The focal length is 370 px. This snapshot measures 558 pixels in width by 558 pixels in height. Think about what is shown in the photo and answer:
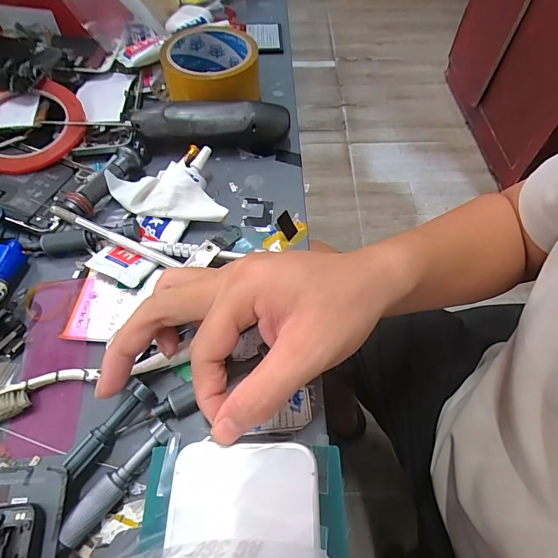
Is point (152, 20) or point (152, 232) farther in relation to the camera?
point (152, 20)

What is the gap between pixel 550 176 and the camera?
31.5 cm

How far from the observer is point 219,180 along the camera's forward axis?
0.339m

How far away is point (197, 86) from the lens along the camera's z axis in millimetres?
349

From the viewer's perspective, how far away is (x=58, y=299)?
0.271 metres

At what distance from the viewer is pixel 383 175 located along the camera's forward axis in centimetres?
135.7

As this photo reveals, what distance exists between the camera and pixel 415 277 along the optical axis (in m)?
0.240

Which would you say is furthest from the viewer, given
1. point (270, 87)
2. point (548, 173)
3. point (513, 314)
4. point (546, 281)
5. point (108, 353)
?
point (513, 314)

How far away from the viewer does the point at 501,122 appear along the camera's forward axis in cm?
122.4

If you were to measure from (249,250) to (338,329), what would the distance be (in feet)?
0.439

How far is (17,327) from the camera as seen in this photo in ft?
0.846

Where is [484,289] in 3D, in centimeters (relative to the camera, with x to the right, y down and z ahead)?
(18.7, 0.9, 33.3)

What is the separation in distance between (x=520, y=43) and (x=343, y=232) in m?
0.780

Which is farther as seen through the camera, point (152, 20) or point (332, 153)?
point (332, 153)

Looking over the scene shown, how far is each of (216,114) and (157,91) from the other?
0.360 ft

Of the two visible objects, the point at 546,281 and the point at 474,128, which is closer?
the point at 546,281

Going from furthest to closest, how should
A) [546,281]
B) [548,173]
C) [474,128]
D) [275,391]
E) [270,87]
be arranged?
[474,128], [270,87], [548,173], [546,281], [275,391]

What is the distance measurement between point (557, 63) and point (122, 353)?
1.351 m

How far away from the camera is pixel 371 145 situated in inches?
57.65

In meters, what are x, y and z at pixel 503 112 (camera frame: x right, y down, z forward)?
(0.749, -0.554, 1.220)

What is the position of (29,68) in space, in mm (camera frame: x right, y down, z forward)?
(-245, -207, 359)

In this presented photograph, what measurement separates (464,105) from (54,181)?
1.636 metres

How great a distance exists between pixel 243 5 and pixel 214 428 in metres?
0.550
